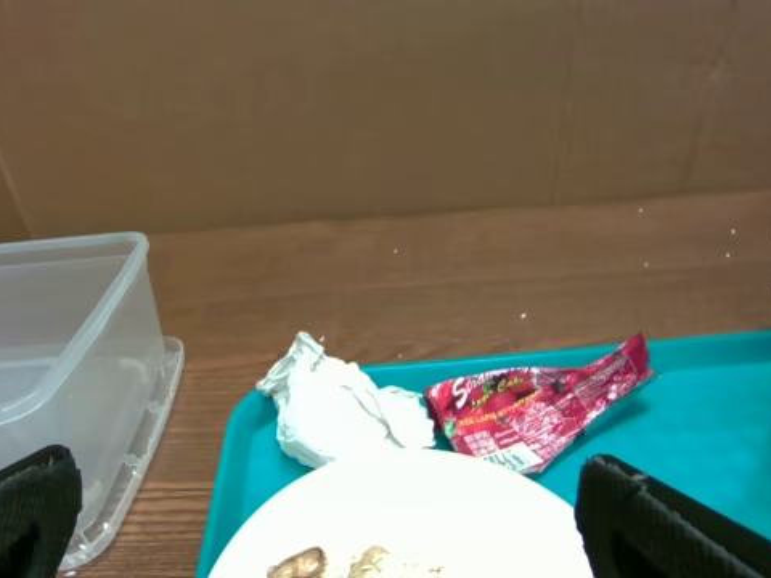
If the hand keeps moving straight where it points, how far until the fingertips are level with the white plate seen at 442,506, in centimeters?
11.2

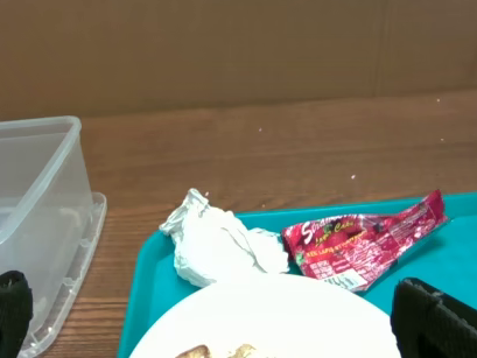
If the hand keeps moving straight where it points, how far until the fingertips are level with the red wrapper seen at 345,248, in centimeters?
17.0

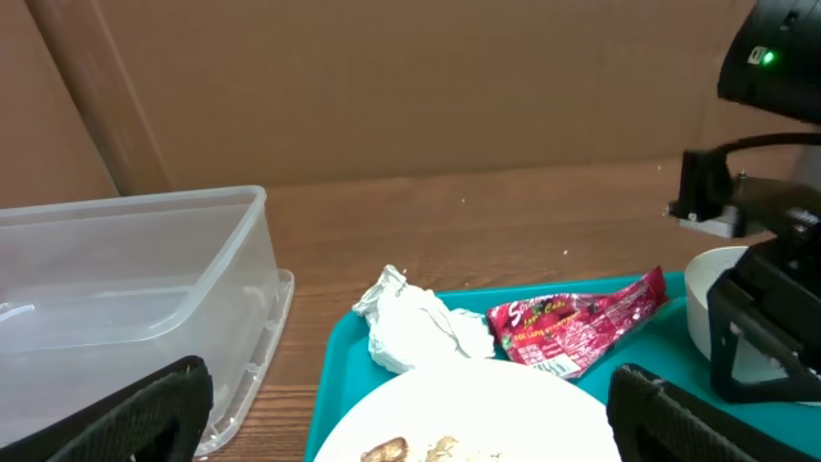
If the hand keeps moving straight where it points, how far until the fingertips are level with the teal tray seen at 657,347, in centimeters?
16.2

